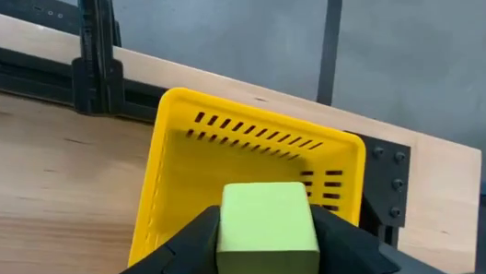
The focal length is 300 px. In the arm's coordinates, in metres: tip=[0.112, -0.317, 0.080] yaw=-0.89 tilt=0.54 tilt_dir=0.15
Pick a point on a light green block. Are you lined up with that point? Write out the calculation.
Light green block: at (267, 255)
Going straight down, the gripper lands at: (266, 217)
Error right in the picture: about -0.008 m
Error up in the picture: about -0.009 m
Picture right, in the arm's axes = (cos(yaw), sin(yaw)) = (cos(-0.89), sin(-0.89)) = (0.629, -0.777)
Picture up, in the arm's axes = (-sin(yaw), cos(yaw)) = (0.777, 0.629)
Move = error right * picture right + error up * picture up = -0.008 * (0.629, -0.777) + (-0.009) * (0.777, 0.629) = (-0.012, 0.001) m
Target = tip + move = (0.112, -0.317) + (-0.012, 0.001) = (0.100, -0.316) m
Distance to move = sqrt((-0.012)^2 + 0.001^2) = 0.012 m
Lined up (within 0.02 m)? 0.012 < 0.02, so yes
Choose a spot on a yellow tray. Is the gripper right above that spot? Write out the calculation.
Yellow tray: at (225, 142)
Going straight down, the gripper lands at: (266, 217)
Error right in the picture: about 0.004 m
Error up in the picture: about 0.042 m
Picture right, in the arm's axes = (cos(yaw), sin(yaw)) = (cos(-0.89), sin(-0.89)) = (0.629, -0.777)
Picture up, in the arm's axes = (-sin(yaw), cos(yaw)) = (0.777, 0.629)
Move = error right * picture right + error up * picture up = 0.004 * (0.629, -0.777) + 0.042 * (0.777, 0.629) = (0.035, 0.023) m
Target = tip + move = (0.112, -0.317) + (0.035, 0.023) = (0.147, -0.294) m
Distance to move = sqrt(0.035^2 + 0.023^2) = 0.042 m
Lined up (within 0.02 m)? 0.042 >= 0.02, so no
